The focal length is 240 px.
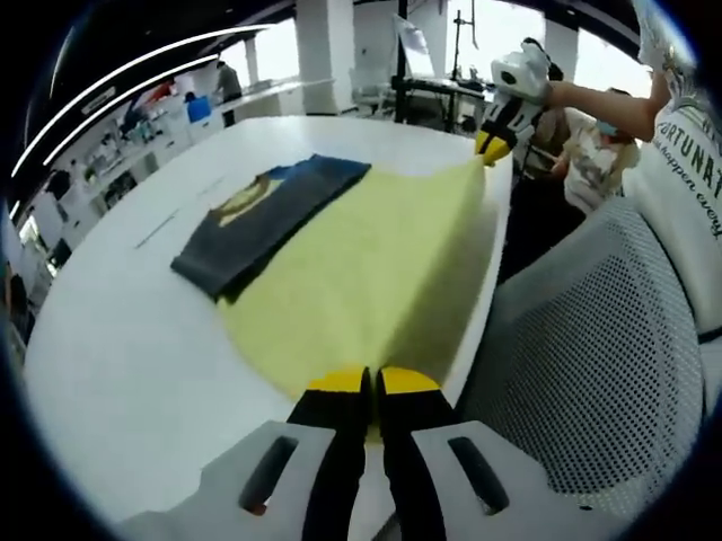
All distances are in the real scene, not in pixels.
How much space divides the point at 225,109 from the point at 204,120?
30.2 centimetres

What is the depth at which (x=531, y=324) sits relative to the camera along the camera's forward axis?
16.4 centimetres

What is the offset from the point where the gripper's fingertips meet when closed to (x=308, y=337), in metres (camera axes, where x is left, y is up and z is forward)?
(0.052, -0.011, 0.072)

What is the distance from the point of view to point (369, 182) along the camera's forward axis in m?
0.36

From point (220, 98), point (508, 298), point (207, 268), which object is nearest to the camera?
point (508, 298)

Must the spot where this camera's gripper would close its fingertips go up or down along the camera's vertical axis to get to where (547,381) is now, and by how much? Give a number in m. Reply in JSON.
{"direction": "down", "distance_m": 0.026}

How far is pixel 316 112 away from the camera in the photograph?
3544 mm

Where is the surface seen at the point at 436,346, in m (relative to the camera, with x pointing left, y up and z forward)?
(-0.053, -0.067, 0.187)

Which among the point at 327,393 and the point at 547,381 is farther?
the point at 547,381

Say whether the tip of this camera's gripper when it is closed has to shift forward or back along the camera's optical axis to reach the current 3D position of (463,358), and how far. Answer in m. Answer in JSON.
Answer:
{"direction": "forward", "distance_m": 0.064}

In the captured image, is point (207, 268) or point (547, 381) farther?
point (207, 268)

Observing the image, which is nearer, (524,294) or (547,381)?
(547,381)

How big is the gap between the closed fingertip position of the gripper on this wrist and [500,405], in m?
0.12

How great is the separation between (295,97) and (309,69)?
1599mm

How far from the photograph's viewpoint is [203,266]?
0.831 ft

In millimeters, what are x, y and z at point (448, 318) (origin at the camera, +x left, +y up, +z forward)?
(-69, -47, 204)

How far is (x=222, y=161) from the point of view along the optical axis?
52.9 centimetres

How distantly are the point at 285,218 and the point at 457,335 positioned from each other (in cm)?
25.2

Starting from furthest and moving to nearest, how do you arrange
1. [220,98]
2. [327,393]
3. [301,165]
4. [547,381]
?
[220,98]
[301,165]
[547,381]
[327,393]

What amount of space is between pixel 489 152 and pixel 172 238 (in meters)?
0.53

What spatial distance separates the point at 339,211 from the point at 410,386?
261 mm

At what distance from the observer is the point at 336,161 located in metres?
0.41

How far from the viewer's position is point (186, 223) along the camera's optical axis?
1.119 ft

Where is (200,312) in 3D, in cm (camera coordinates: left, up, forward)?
(19.6, -5.3, 22.0)

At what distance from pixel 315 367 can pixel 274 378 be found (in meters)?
0.04

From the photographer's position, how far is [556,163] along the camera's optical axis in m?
0.91

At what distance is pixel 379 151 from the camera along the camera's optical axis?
0.48m
